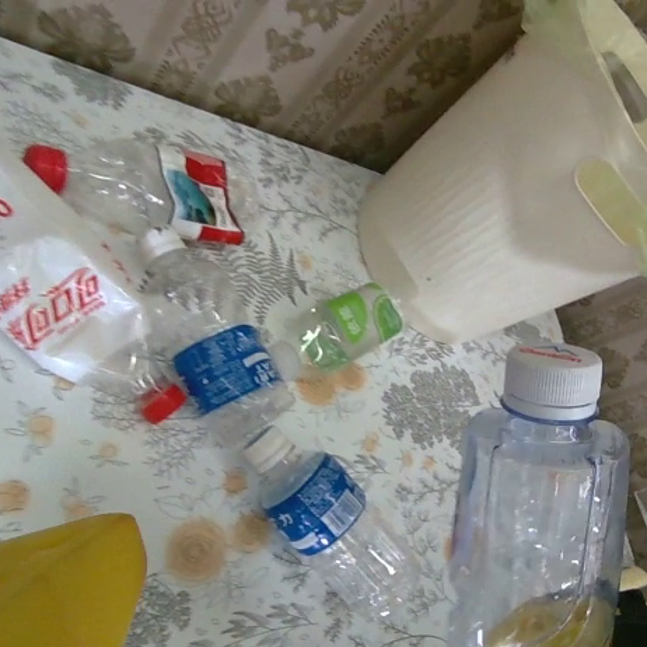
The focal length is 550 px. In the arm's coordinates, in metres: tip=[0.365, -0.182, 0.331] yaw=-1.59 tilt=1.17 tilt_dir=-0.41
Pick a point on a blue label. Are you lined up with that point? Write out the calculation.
Blue label: at (325, 504)
Where the gripper would land if lowered vertically: (22, 635)
Gap right in the image ≈ 0.145 m
Gap up in the image ≈ 0.083 m
Image right, in the arm's axes = (cos(yaw), sin(yaw)) = (cos(-1.59), sin(-1.59)) = (-0.019, -1.000)
Image up, in the arm's axes = (-sin(yaw), cos(yaw)) = (1.000, -0.019)
Move = gap right × image right + gap up × image up = 0.145 × (-0.019, -1.000) + 0.083 × (1.000, -0.019) = (0.080, -0.147) m
New position = tip + move = (0.365, -0.182) + (0.080, -0.147) = (0.445, -0.329) m
Length of the move = √(0.080² + (-0.147)²) = 0.167 m
Lined up (within 0.02 m)? 0.167 ≥ 0.02, so no
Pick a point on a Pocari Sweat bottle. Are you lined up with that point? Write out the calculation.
Pocari Sweat bottle: at (200, 332)
Where the gripper would land if lowered vertically: (22, 635)
Gap right in the image ≈ 0.038 m
Gap up in the image ≈ 0.183 m
Image right, in the arm's axes = (cos(yaw), sin(yaw)) = (cos(-1.59), sin(-1.59)) = (-0.019, -1.000)
Image up, in the arm's axes = (-sin(yaw), cos(yaw)) = (1.000, -0.019)
Move = gap right × image right + gap up × image up = 0.038 × (-0.019, -1.000) + 0.183 × (1.000, -0.019) = (0.182, -0.041) m
New position = tip + move = (0.365, -0.182) + (0.182, -0.041) = (0.547, -0.223) m
Length of the move = √(0.182² + (-0.041)²) = 0.187 m
Lined up (within 0.02 m)? 0.187 ≥ 0.02, so no
